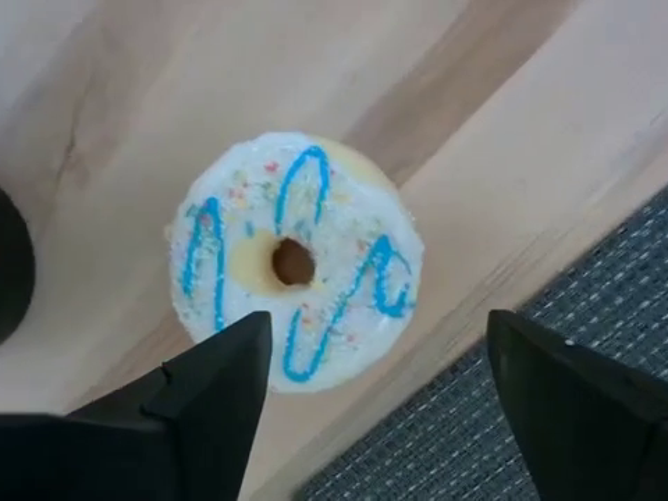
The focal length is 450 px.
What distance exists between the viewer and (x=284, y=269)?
160mm

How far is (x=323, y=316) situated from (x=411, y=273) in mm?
30

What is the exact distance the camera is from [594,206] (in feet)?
0.49

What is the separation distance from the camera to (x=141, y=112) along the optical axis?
0.565ft

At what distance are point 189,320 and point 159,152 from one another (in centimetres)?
6.9

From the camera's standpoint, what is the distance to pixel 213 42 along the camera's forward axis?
16.6 cm

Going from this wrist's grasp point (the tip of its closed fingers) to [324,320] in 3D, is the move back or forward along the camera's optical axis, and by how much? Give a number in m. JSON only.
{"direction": "forward", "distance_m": 0.030}

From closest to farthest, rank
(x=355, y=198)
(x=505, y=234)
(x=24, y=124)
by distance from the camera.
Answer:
(x=355, y=198) → (x=505, y=234) → (x=24, y=124)

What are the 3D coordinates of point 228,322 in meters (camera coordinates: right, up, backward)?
(-0.033, -0.023, -0.142)

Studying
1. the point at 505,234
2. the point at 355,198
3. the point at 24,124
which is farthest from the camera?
the point at 24,124

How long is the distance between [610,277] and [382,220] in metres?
0.08

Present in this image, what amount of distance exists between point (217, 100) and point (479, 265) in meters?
0.11

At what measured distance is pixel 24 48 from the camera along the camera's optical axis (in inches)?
6.98

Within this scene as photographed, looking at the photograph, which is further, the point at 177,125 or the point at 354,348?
the point at 177,125

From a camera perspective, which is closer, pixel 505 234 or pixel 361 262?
pixel 361 262

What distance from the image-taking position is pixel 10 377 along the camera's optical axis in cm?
19.1

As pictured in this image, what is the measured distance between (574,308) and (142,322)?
0.16 m

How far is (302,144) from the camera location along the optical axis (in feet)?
0.45

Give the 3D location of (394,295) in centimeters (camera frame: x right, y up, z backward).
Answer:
(1.8, -1.4, -13.6)

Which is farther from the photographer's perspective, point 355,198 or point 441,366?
point 441,366

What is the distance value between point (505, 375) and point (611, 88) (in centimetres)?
11.1

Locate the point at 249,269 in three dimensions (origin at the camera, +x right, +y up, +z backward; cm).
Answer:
(-2.7, -0.6, -14.6)

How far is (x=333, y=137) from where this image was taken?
16.2 centimetres

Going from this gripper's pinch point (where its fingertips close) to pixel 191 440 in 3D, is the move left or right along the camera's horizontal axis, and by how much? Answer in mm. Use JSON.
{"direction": "left", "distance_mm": 32}

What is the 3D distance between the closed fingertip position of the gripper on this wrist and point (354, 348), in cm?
3.2

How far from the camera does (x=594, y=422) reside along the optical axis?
0.07 m

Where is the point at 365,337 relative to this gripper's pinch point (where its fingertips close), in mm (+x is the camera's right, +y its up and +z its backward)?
(-2, -6, -29)
